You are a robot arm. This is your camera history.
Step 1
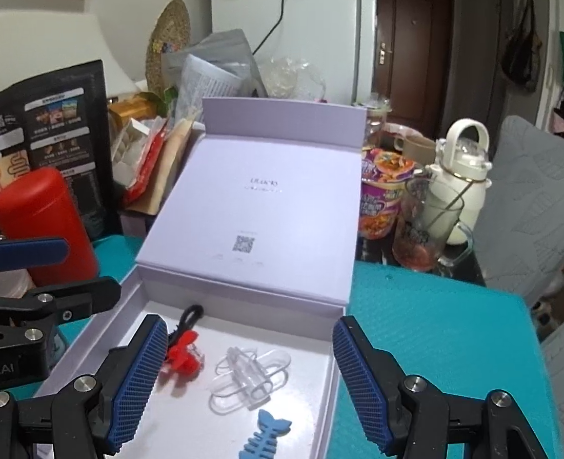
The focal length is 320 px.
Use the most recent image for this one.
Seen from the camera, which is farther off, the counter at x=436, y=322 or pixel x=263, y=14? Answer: Pixel x=263, y=14, it's more distant.
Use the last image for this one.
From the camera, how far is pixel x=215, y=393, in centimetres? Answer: Roughly 25.0 centimeters.
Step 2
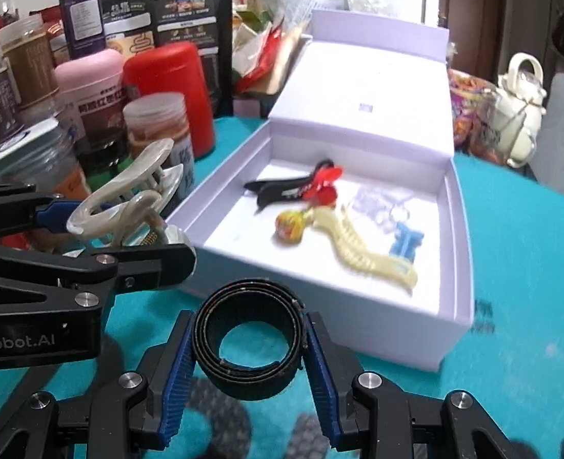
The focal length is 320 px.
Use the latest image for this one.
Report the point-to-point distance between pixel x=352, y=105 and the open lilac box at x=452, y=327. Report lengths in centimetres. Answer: Approximately 28.5 centimeters.
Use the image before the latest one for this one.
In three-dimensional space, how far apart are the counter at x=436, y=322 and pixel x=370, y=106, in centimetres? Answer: Approximately 53.7 centimeters.
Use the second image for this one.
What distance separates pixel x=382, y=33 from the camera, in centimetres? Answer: Estimated at 41.1 centimeters.
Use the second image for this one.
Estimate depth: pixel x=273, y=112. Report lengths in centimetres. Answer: Approximately 36.5 centimeters.
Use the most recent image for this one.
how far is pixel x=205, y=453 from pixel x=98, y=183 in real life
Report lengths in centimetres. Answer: Close to 28.4 centimeters.
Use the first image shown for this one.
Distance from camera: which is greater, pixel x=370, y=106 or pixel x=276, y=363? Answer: Pixel x=370, y=106 lies farther out.
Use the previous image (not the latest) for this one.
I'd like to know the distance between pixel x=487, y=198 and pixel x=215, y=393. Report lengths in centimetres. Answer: Roughly 79.6 centimeters.
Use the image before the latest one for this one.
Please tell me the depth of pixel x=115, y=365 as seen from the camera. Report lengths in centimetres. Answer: I'd estimate 7.9 centimeters.
